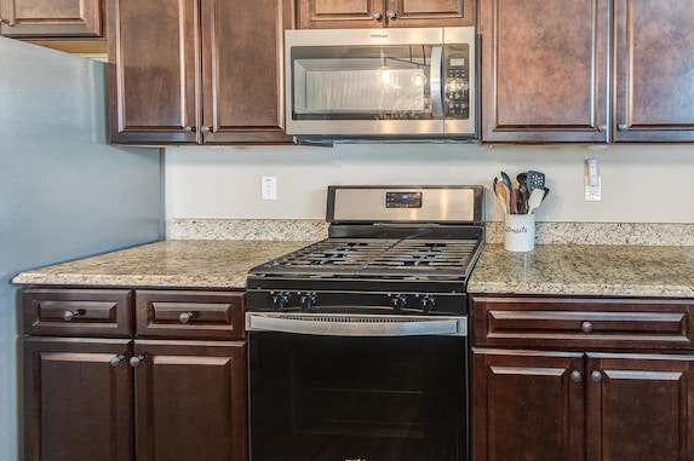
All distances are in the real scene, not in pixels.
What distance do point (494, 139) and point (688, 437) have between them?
1.08 metres

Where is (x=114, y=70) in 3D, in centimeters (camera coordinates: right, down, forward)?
(-84, -58, 238)

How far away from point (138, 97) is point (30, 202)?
57cm

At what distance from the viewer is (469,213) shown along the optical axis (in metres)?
2.52

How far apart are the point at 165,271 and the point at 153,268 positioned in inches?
3.2

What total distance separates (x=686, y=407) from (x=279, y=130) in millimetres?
1549

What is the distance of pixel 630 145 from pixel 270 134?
1.28 m

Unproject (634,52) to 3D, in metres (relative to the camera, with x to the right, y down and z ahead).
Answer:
(0.95, -0.59, 2.16)

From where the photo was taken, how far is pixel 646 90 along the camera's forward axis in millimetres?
2158

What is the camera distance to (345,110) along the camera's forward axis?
2.23 m

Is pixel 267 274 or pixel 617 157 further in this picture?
pixel 617 157

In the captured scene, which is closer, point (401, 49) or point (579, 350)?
point (579, 350)

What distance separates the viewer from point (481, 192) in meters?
2.53

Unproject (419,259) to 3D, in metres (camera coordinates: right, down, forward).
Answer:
(0.23, 0.09, 2.07)

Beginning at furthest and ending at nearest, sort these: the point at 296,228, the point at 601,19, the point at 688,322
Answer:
the point at 296,228 → the point at 601,19 → the point at 688,322

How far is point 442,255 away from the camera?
2.15 meters

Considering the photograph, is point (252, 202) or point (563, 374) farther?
point (252, 202)

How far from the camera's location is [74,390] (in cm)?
200

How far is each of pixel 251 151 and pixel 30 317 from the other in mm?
1091

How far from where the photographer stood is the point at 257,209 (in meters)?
2.75

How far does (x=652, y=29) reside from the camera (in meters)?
2.15

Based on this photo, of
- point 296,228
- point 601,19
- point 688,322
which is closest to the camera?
point 688,322

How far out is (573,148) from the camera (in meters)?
2.52
